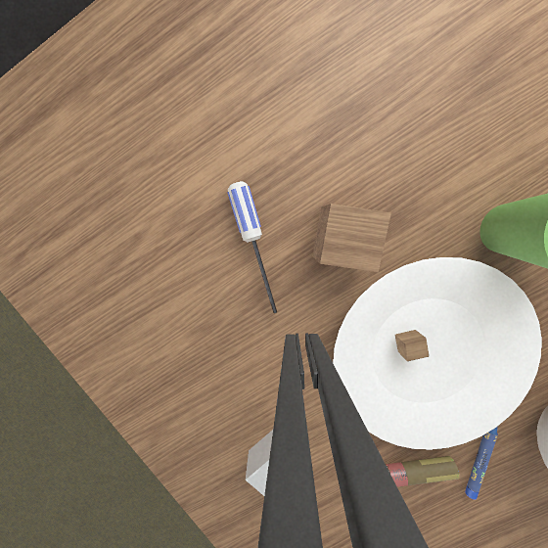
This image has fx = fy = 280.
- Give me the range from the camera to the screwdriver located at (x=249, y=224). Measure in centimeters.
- In camera coordinates, the screwdriver located at (x=249, y=224) has a depth of 25.0 cm.
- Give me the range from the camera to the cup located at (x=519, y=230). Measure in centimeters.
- In camera coordinates, the cup located at (x=519, y=230) has a depth of 21.8 cm.
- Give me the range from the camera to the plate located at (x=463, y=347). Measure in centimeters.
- In camera coordinates, the plate located at (x=463, y=347) has a depth of 28.6 cm.
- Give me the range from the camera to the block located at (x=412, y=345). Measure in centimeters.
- In camera coordinates, the block located at (x=412, y=345) has a depth of 26.2 cm.
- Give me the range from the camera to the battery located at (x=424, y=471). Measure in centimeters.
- In camera coordinates, the battery located at (x=424, y=471) has a depth of 29.7 cm.
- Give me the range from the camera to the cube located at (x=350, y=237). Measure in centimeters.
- In camera coordinates, the cube located at (x=350, y=237) has a depth of 22.3 cm.
